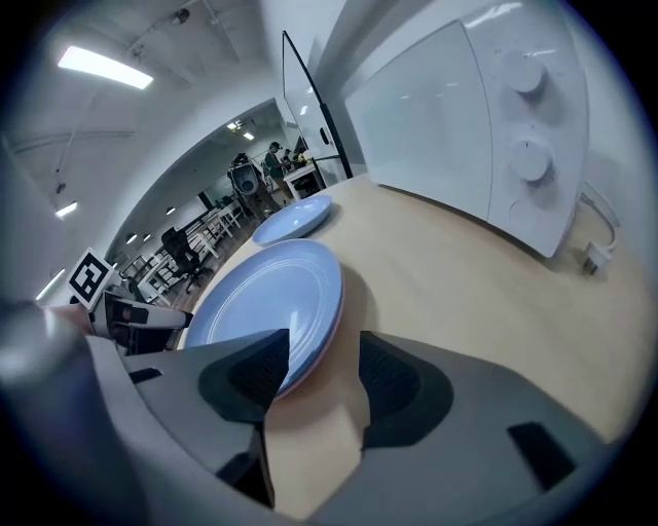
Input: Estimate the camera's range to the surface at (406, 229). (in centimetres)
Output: 23.6 centimetres.
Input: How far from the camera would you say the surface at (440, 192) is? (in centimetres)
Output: 21.2 centimetres.
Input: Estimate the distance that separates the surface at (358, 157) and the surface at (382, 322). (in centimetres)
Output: 157.4 centimetres.
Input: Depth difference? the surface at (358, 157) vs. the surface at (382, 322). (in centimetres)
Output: 117.3 centimetres.
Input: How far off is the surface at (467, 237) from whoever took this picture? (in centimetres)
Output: 16.9 centimetres.
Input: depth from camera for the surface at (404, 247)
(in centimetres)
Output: 20.9 centimetres.
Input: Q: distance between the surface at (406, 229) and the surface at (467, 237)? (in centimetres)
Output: 9.3 centimetres.
